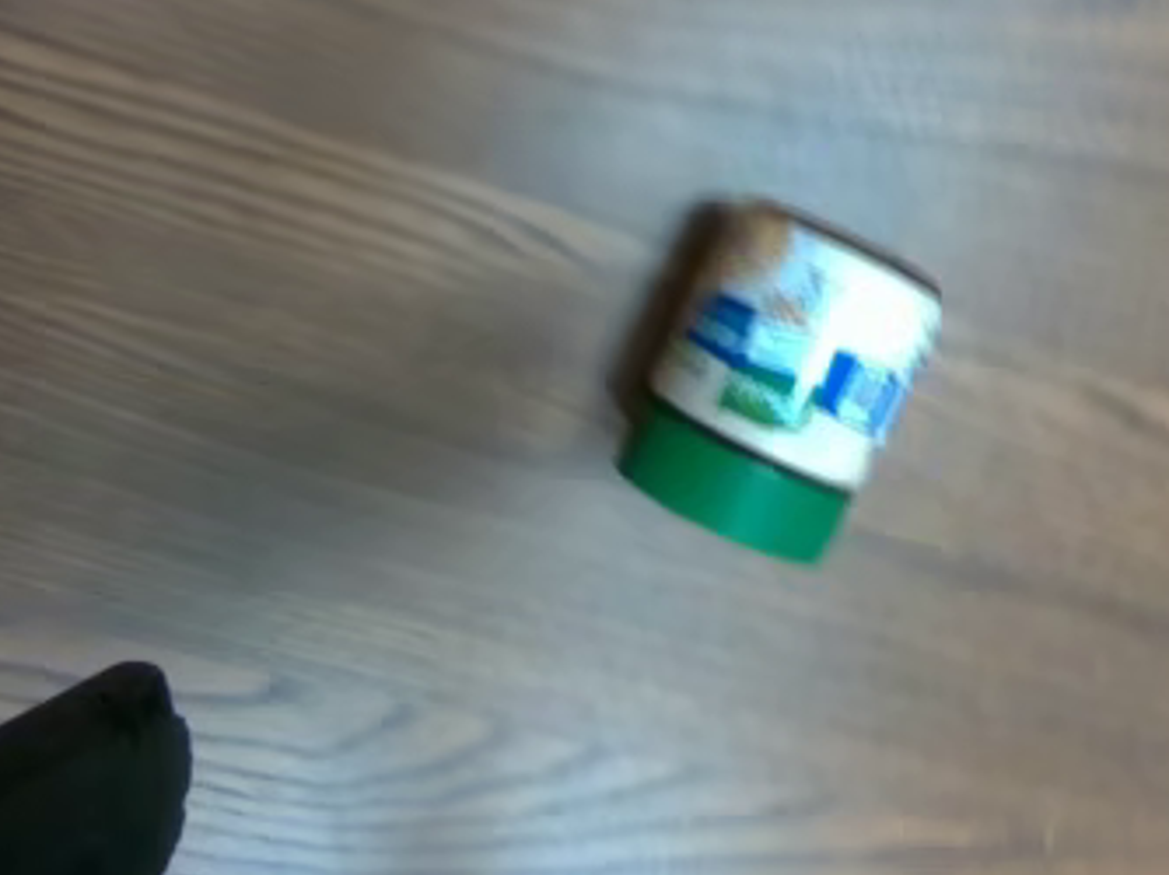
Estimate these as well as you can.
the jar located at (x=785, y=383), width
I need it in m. 0.062 m
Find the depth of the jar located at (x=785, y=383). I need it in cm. 29.1 cm
